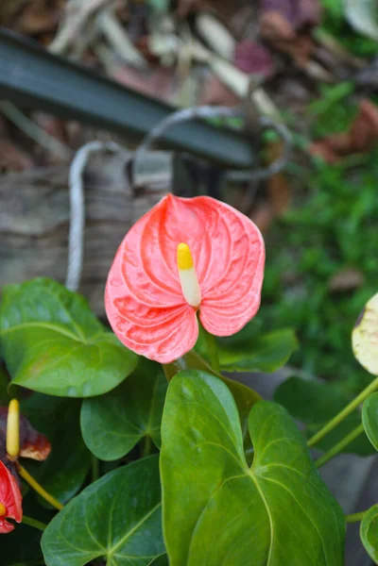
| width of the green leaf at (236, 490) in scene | 11.6 centimetres |
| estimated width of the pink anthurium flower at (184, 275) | 8.9 centimetres |
